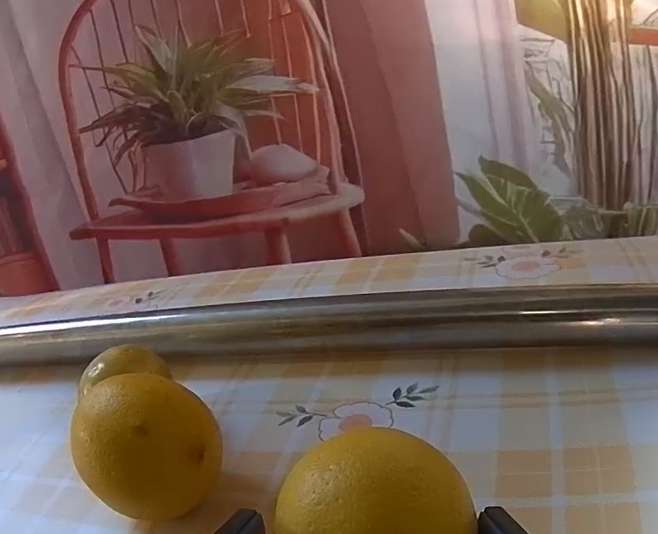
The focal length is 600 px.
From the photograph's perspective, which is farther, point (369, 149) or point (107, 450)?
point (369, 149)

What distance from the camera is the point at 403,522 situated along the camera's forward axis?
4.38 inches

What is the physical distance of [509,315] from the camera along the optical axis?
256 millimetres

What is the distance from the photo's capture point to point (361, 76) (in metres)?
0.656

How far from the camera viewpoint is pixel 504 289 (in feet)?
0.861

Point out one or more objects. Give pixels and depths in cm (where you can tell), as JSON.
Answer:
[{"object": "long metal telescopic pole", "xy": [478, 316], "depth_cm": 26.1}, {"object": "yellow lemon", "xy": [147, 446], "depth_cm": 19.0}, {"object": "greenish lemon", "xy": [124, 363]}]

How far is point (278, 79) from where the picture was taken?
686mm

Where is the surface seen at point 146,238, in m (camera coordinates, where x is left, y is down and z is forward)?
(0.264, -0.047, 0.849)

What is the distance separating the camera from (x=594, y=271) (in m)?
0.326

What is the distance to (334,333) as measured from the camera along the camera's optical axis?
28.5 centimetres

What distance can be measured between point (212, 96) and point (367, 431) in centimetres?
65.6

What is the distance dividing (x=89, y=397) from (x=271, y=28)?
21.86 inches

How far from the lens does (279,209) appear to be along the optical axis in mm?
756

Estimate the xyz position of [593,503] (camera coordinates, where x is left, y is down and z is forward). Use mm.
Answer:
(-86, 75, 170)

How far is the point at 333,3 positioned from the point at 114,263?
510mm

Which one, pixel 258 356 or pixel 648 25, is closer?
pixel 258 356

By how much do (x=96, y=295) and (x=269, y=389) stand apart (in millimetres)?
261

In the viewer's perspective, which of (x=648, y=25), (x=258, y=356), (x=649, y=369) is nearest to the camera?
(x=649, y=369)
